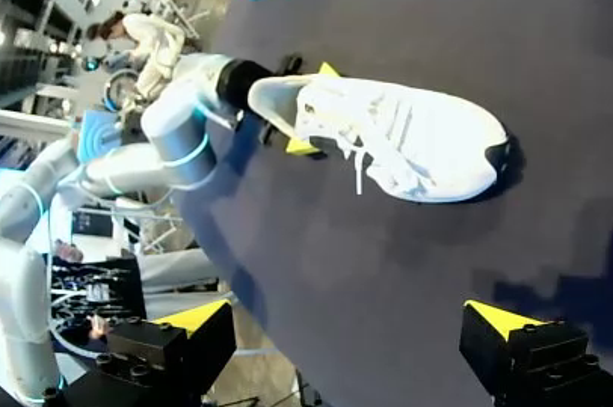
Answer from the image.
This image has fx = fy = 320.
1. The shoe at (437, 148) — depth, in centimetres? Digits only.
24.9
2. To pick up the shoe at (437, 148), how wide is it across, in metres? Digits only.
0.092
